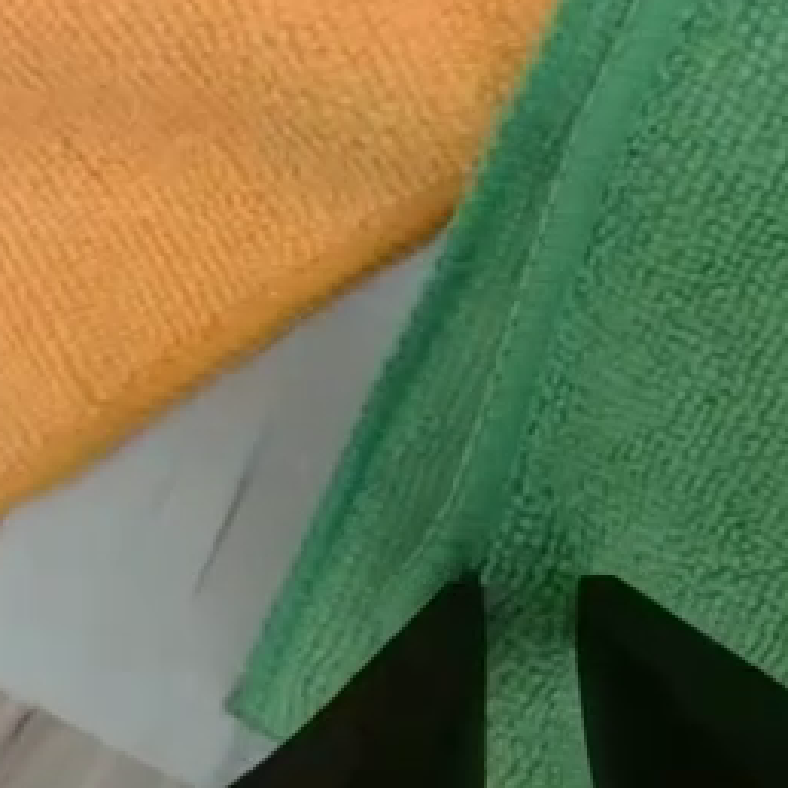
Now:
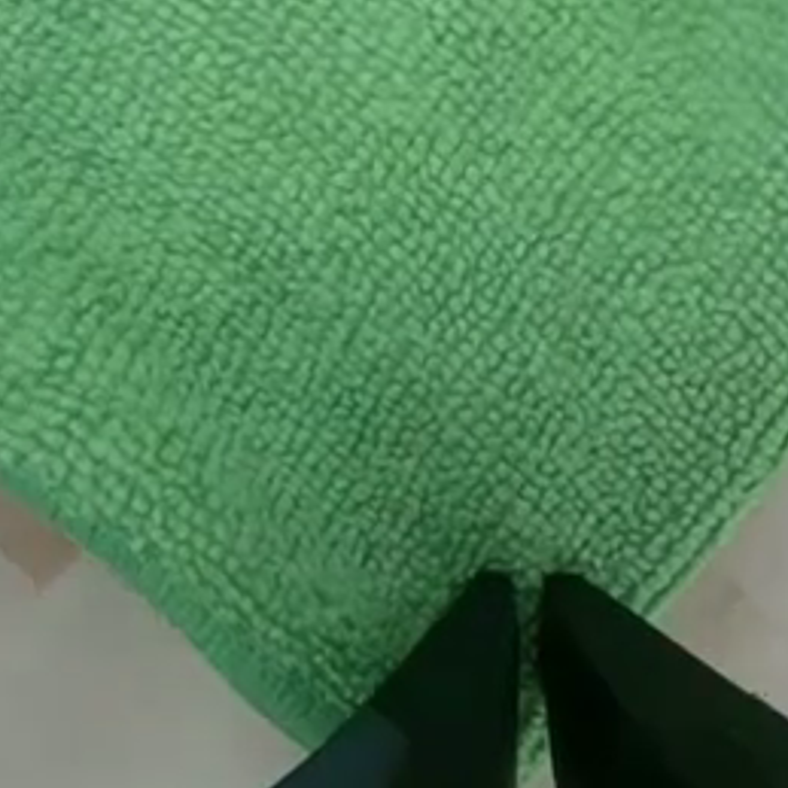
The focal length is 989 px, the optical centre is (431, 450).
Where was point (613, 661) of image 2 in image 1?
on the gripper
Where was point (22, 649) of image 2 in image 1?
out of view
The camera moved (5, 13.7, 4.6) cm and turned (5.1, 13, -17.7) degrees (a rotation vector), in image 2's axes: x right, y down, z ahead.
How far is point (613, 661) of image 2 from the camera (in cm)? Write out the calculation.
In image 1: it moves with the camera, so can't triangulate
Estimated depth ≈ 8.2 cm
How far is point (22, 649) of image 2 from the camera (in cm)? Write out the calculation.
In image 1: out of view, so can't triangulate
Estimated depth ≈ 10.6 cm
